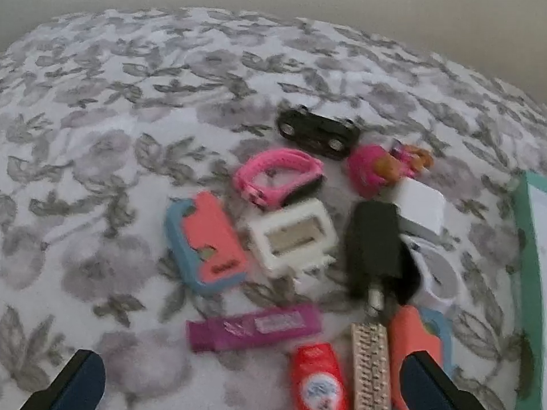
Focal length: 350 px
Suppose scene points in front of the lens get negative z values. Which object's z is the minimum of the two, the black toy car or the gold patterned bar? the black toy car
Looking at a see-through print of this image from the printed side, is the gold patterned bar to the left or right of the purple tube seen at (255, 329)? right
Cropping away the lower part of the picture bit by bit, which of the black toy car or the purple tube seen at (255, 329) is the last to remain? the black toy car
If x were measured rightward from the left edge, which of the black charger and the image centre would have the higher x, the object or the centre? the object
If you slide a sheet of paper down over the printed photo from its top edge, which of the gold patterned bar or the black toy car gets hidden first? the black toy car
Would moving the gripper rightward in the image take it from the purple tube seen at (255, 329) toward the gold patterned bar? yes
